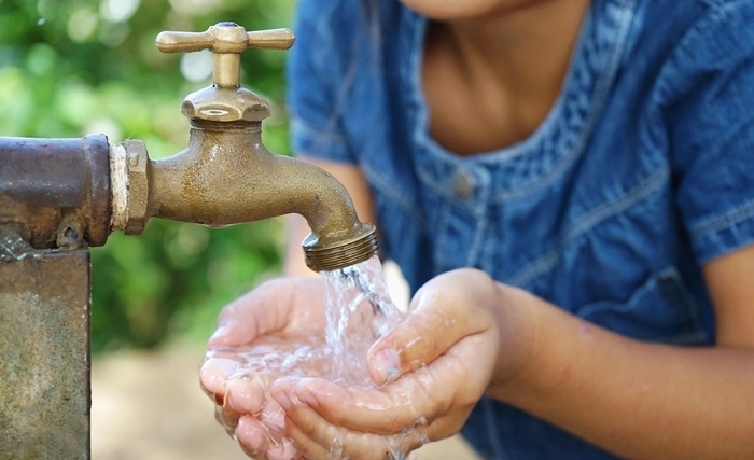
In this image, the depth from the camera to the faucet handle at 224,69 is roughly 51.1 centimetres.
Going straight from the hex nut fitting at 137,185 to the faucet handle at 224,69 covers 5.1 centimetres.
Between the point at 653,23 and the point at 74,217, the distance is 29.7 centimetres.
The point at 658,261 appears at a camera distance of 70.2 centimetres.
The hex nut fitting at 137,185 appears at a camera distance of 50.2 centimetres.
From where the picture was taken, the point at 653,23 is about 66.4 centimetres away.
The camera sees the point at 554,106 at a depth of 72.3 centimetres.
